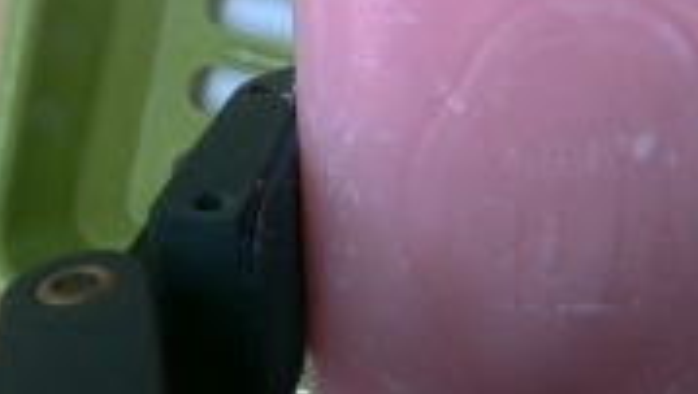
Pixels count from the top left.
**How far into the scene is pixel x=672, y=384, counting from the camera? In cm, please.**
roughly 7.1 centimeters

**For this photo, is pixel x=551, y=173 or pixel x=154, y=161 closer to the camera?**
pixel x=551, y=173

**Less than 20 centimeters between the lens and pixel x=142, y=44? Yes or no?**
yes

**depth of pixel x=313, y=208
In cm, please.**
roughly 7.3 centimeters

